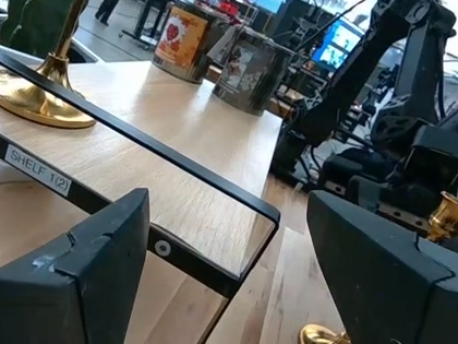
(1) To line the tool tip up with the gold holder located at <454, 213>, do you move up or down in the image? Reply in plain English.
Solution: Judging by the wrist camera, the tool tip reaches alignment with the gold holder located at <454, 213> by moving down.
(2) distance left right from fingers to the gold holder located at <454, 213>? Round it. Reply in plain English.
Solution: In the left-right direction, the gold holder located at <454, 213> is displaced from the claw by 0.22 m right.
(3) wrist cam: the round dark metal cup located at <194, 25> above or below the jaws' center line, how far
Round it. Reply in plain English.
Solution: In the end effector frame, the vertical misalignment between the approach axis and the round dark metal cup located at <194, 25> is 0.05 m up.
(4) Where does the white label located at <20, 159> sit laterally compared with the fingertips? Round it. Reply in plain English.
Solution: Laterally, the white label located at <20, 159> lies away from the gripper tips by 0.10 m left.
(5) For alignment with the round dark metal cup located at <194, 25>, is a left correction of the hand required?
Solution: Yes.
